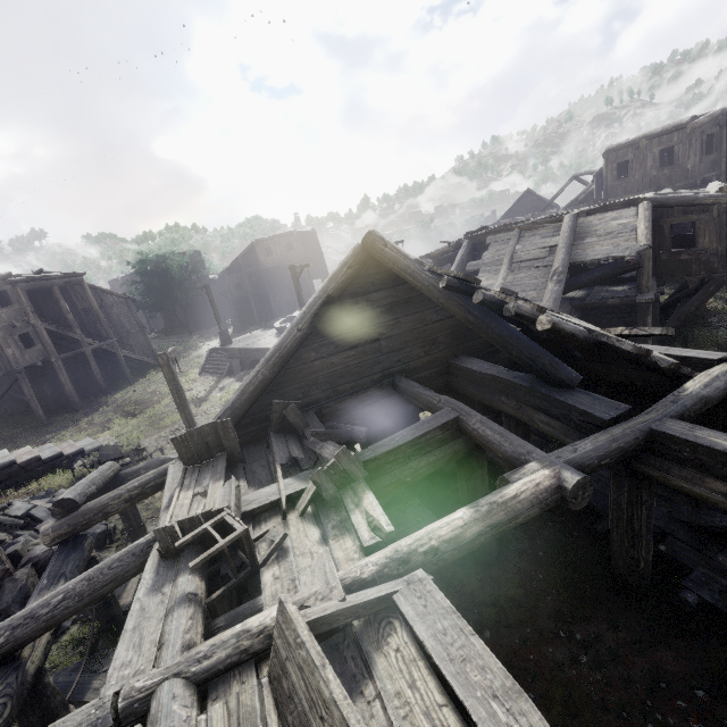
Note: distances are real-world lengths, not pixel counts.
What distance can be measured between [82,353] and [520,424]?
3394 centimetres

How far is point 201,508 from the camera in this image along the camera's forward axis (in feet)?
16.5

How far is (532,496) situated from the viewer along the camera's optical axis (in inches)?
162

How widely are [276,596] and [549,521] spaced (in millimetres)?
6561

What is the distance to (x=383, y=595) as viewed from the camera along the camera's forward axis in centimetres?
324

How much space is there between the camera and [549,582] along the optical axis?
6.68m

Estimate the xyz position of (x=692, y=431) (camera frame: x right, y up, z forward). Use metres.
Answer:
(4.12, -0.85, 4.55)

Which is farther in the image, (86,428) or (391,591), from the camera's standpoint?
(86,428)

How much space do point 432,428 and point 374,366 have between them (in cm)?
267

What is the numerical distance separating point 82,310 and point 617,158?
39888 millimetres

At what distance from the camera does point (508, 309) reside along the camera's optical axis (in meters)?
5.20

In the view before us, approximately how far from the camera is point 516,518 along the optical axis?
4020 mm

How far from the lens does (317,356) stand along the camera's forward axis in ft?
25.3

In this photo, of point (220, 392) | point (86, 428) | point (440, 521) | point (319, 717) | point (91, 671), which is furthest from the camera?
point (86, 428)

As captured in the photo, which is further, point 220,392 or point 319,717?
point 220,392

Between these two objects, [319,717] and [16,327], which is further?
[16,327]

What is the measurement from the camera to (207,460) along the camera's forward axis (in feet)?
21.4

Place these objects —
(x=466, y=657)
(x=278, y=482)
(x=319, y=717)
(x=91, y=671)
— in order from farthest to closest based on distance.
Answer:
(x=91, y=671) → (x=278, y=482) → (x=466, y=657) → (x=319, y=717)

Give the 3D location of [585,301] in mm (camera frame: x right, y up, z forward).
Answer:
(8348, 2327, 13664)

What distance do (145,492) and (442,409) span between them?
5.67 m

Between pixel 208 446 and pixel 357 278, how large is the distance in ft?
14.3

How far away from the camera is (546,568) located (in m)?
6.94

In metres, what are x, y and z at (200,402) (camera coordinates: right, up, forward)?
(-9.53, -2.29, 21.25)
